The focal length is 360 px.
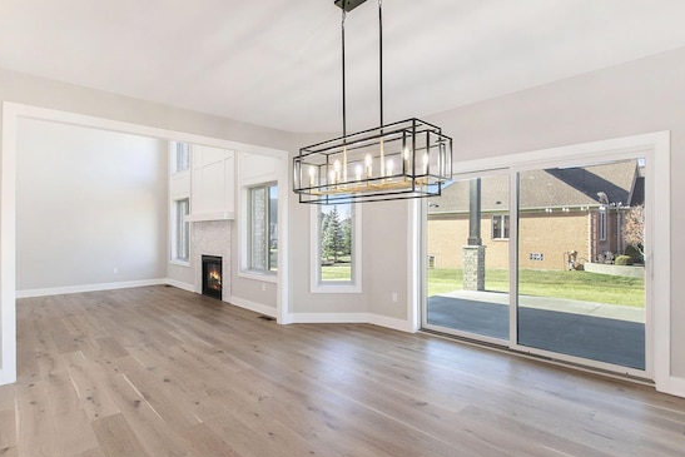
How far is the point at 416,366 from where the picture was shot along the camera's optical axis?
3488 millimetres

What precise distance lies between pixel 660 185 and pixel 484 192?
5.33 feet

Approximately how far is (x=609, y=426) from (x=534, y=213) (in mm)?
2084

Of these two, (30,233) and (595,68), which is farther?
(30,233)

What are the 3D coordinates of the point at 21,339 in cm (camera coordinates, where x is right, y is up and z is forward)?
(-395, -138, 453)

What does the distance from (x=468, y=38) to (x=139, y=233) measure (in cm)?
881

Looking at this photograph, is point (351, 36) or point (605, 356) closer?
point (351, 36)

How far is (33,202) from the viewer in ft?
25.2

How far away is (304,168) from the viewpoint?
209 inches

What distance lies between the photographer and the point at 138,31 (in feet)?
8.84

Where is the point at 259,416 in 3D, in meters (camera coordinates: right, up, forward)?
(-0.60, -1.37, 2.59)

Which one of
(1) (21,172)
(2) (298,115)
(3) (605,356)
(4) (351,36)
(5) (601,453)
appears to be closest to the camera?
(5) (601,453)

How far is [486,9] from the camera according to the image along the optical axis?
7.75 ft

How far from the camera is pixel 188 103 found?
13.6 ft

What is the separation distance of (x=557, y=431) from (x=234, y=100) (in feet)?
13.8

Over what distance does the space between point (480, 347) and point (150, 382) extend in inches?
132

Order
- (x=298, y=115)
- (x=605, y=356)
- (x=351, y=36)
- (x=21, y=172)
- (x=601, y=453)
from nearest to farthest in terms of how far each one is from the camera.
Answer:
1. (x=601, y=453)
2. (x=351, y=36)
3. (x=605, y=356)
4. (x=298, y=115)
5. (x=21, y=172)

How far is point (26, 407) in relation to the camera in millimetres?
2790

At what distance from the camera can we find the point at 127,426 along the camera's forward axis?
2480 mm

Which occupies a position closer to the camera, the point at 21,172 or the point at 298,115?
the point at 298,115

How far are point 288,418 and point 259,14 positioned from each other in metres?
2.81

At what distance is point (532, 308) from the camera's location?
3786 mm

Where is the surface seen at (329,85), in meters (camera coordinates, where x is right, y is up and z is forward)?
(-0.12, 1.44, 3.66)
